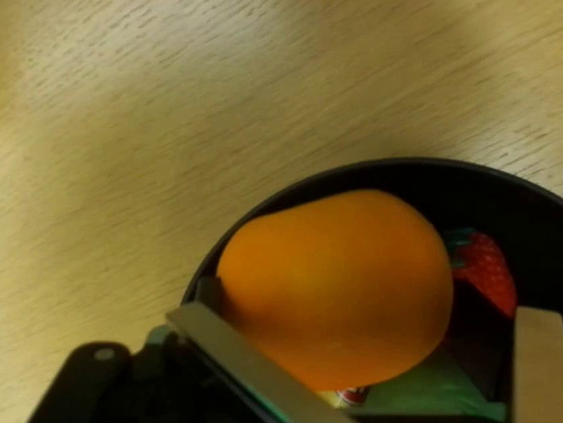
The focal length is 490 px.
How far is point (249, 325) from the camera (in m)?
0.14
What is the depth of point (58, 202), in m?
0.26
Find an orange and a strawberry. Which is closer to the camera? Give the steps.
Orange: pixel (341, 283), depth ≈ 13.8 cm
Strawberry: pixel (483, 273), depth ≈ 18.7 cm
Comparison: 13.8 < 18.7
Answer: orange
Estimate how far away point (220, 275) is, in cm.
15.6
